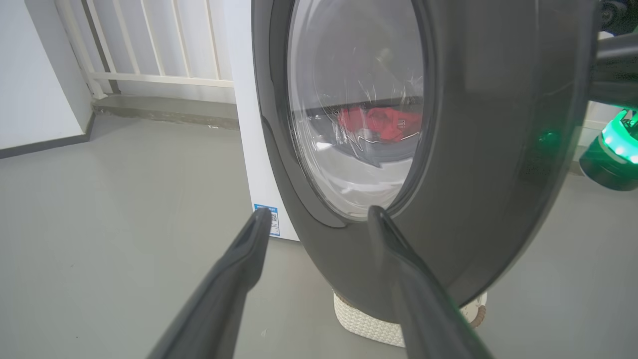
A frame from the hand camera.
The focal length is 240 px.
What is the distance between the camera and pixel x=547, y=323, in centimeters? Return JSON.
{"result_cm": 61.0}
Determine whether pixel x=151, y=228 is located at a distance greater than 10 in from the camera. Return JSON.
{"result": true}
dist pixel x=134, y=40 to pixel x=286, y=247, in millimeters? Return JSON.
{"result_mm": 1421}
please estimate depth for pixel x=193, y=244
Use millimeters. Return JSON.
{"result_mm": 667}
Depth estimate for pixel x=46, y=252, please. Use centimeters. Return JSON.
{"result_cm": 58.7}
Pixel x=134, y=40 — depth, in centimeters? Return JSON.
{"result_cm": 125.4}
